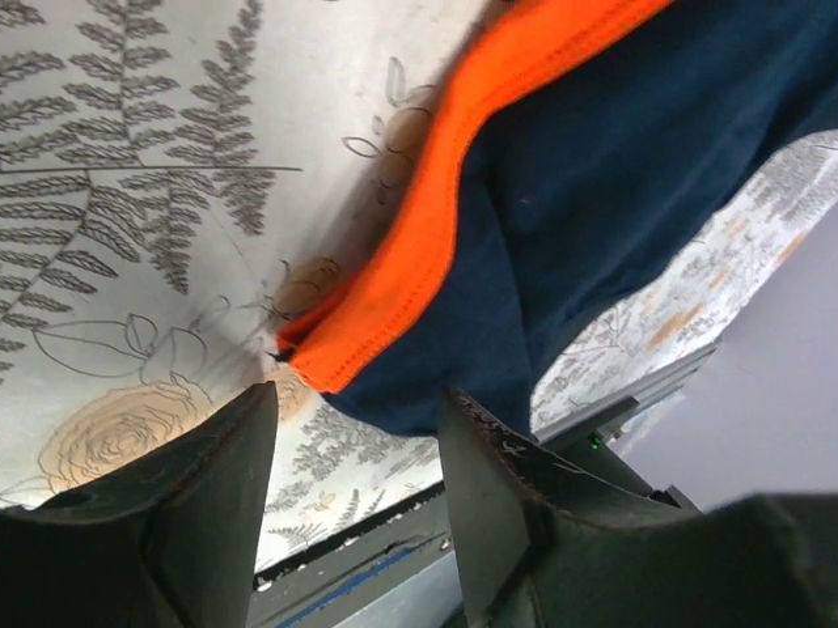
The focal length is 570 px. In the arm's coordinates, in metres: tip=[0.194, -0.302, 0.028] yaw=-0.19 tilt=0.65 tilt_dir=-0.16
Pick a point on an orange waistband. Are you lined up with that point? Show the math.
Orange waistband: pixel (547, 35)
Where the gripper would land if it went straight down: (345, 383)
Error right in the picture: about 0.057 m
Error up in the picture: about 0.075 m
Picture right, in the arm's axes = (cos(yaw), sin(yaw)) = (cos(-0.19), sin(-0.19)) = (0.982, -0.189)
Picture up, in the arm's axes = (-sin(yaw), cos(yaw)) = (0.189, 0.982)
Move = error right * picture right + error up * picture up = 0.057 * (0.982, -0.189) + 0.075 * (0.189, 0.982) = (0.070, 0.063) m
New position = tip + move = (0.194, -0.302) + (0.070, 0.063) = (0.264, -0.239) m
Length of the move = sqrt(0.070^2 + 0.063^2) = 0.094 m
Lined up (within 0.02 m)? 0.094 >= 0.02, so no
